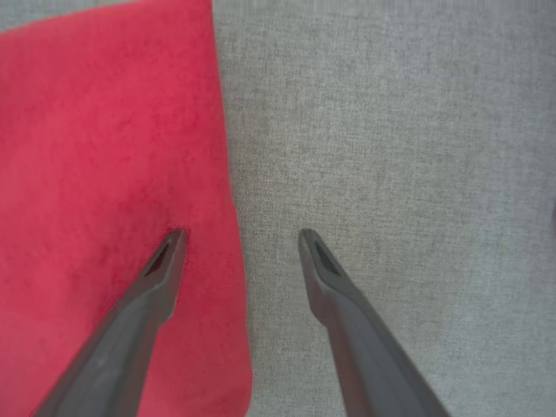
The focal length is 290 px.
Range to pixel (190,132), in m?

Approx. 0.092 metres

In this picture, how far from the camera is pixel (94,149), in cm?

Approx. 8.6 centimetres

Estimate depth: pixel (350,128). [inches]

Approx. 4.6 inches

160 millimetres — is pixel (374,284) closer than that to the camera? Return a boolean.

True

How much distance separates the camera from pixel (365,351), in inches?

Approx. 2.4 inches

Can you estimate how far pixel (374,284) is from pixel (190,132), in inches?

Approx. 3.7 inches

